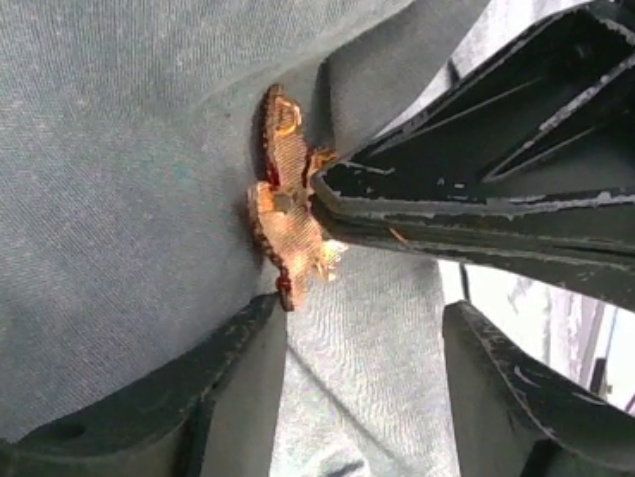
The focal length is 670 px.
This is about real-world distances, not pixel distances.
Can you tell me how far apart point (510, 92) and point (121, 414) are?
121 millimetres

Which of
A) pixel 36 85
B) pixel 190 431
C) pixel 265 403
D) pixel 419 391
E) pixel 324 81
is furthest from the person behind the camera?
pixel 419 391

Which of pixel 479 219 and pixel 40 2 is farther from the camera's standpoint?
pixel 479 219

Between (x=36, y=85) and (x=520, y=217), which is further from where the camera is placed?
(x=520, y=217)

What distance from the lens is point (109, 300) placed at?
4.37 inches

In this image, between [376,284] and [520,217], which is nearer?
[520,217]

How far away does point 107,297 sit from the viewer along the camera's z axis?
0.11 metres

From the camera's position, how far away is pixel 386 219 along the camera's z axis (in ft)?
0.47

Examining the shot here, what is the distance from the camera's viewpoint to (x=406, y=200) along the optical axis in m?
0.14

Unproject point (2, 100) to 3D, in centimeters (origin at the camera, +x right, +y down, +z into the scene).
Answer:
(-4.3, -1.9, 9.5)

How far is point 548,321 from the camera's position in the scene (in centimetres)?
43.6

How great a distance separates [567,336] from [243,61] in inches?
17.97

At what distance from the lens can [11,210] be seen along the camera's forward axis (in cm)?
9.6

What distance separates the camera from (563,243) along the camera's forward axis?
0.14m

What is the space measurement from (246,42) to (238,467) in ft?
0.22

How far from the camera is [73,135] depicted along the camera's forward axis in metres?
0.10

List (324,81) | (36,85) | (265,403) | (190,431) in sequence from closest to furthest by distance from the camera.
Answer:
(190,431) → (36,85) → (265,403) → (324,81)

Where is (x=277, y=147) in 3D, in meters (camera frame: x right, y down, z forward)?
(-0.008, -0.020, 0.145)

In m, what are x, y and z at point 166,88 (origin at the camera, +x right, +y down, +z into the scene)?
(-0.026, -0.026, 0.116)

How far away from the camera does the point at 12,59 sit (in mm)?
95

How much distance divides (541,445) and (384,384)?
0.403 feet

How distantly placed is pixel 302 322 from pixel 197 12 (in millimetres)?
86
